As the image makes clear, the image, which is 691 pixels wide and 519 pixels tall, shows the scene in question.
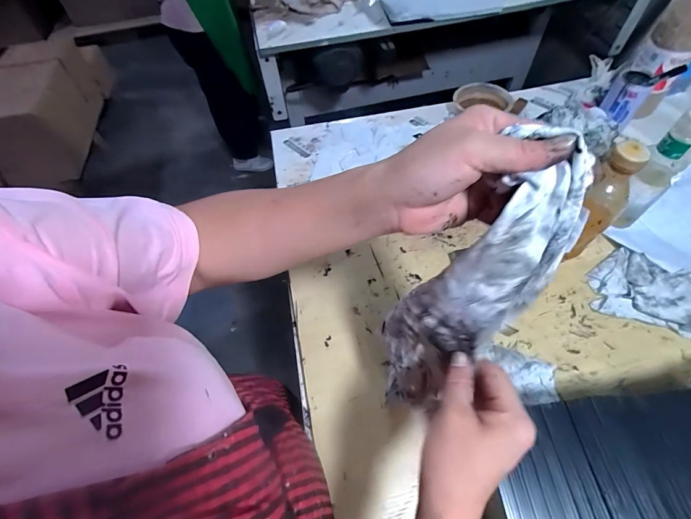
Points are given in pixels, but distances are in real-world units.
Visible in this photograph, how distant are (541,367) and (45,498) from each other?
505mm

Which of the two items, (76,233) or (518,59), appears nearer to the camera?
(76,233)

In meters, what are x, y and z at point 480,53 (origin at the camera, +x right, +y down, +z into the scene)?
(0.625, -0.954, 1.609)

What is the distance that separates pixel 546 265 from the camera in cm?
24.8

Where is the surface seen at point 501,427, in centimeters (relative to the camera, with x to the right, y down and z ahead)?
(10.8, 11.6, 24.0)

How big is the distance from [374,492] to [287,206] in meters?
0.367

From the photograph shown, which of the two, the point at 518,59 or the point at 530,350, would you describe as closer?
the point at 530,350

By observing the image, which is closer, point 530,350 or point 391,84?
point 530,350

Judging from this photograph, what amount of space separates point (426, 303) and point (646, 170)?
19.77 inches

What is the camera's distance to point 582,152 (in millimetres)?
199

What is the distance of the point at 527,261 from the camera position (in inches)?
8.81

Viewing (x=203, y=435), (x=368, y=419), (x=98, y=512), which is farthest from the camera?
(x=368, y=419)

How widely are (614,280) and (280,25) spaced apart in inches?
44.59

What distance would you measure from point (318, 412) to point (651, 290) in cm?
52.7

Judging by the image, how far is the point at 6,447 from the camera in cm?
14.8

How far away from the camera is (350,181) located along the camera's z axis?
0.811 ft

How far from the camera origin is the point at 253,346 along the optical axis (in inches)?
57.31

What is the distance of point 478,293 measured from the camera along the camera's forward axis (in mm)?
245

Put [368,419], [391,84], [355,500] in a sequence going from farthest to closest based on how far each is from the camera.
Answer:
[391,84]
[368,419]
[355,500]

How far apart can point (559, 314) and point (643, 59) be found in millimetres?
567

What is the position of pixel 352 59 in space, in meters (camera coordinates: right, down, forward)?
(0.025, -0.708, 1.231)

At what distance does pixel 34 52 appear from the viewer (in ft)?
6.034

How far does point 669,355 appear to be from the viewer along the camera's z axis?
49.3 cm
